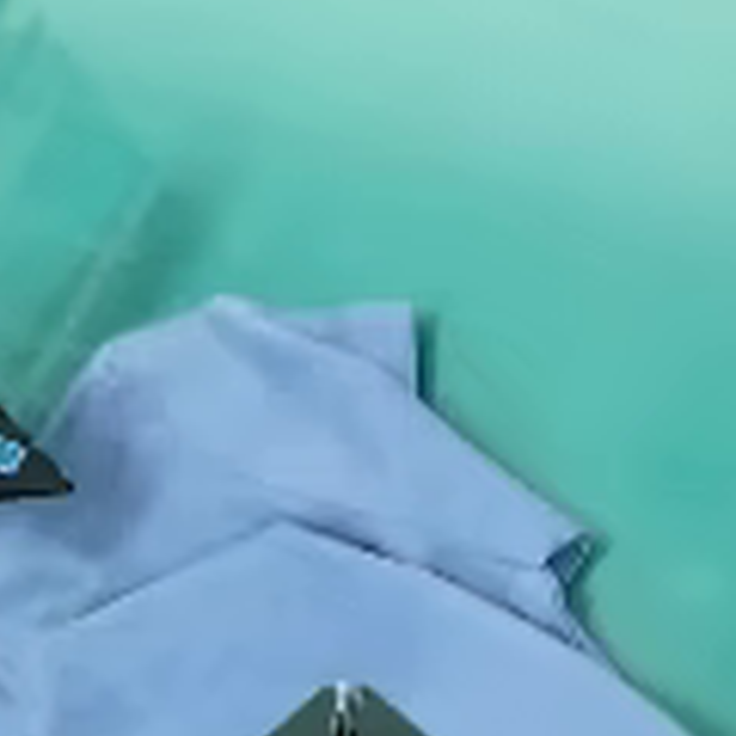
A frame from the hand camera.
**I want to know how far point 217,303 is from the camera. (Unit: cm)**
62.8 cm

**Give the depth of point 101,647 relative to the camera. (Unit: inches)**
22.6 in

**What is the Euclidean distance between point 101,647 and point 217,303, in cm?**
16.1 cm

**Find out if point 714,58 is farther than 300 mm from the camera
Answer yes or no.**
yes

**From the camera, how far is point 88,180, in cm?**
69.5 cm

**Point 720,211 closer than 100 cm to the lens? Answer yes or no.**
yes

